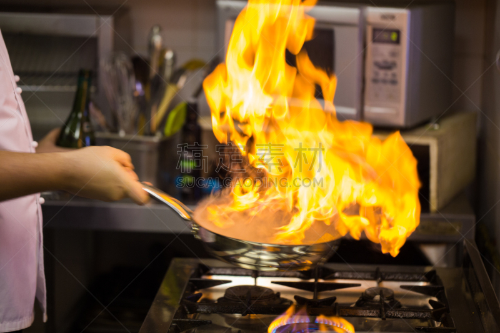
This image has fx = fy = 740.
**Determine the length of the microwave control panel seen at x=385, y=66. Roughly is fine.**
roughly 0.3 meters

**Which has more distance from the camera: the green glass bottle seen at x=79, y=117 or the kitchen utensil seen at x=249, y=248?**
the green glass bottle

**i wonder if the microwave control panel seen at x=385, y=66 is wider than 0.04 meters**
yes

**How far does the camera sit from the stove burner seen at x=252, y=296? Roughly is fine.**
roughly 1.3 meters

